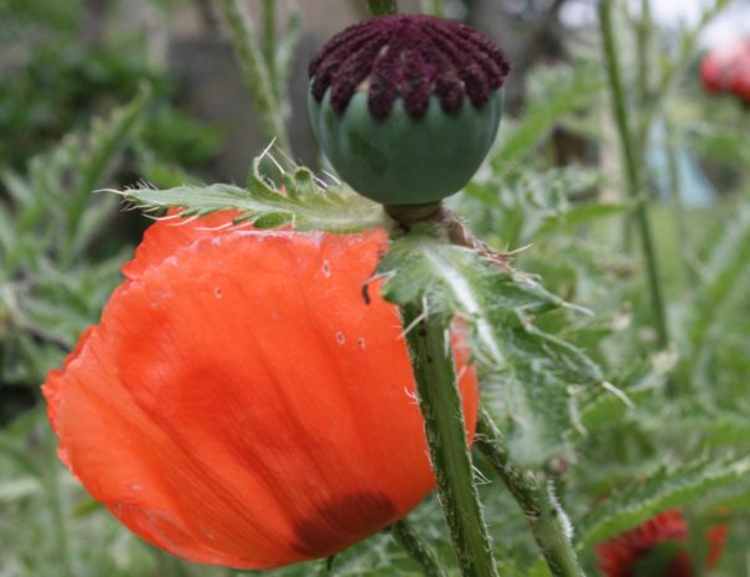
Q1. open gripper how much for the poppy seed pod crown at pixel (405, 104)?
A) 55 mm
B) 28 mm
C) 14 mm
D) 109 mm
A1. B)

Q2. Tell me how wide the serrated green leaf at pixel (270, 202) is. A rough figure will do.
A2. 10 mm

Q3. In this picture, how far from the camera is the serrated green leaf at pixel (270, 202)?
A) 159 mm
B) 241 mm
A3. B)

